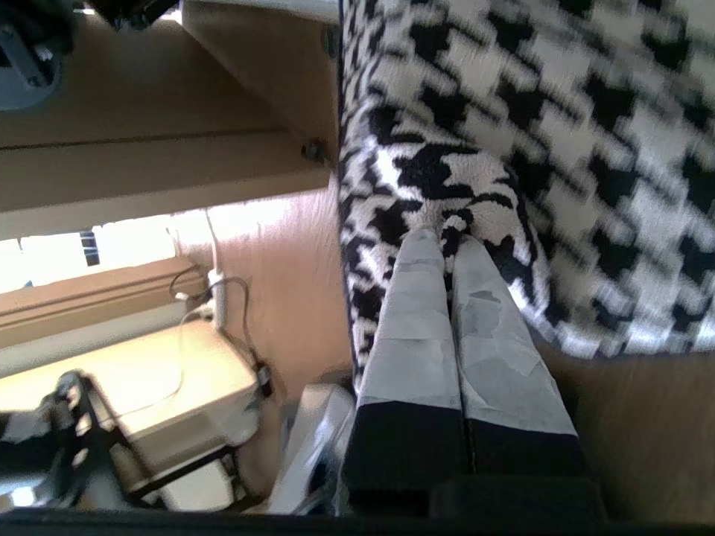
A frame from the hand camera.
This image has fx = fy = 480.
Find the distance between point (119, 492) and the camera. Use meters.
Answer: I'd say 0.519 m.
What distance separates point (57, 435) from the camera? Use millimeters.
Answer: Around 553 mm.
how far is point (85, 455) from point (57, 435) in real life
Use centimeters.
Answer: About 4.0 cm apart.
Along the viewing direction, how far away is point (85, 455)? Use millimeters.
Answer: 544 mm or so.
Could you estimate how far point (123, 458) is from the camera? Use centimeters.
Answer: Maybe 54.3 cm.
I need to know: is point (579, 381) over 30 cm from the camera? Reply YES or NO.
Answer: YES
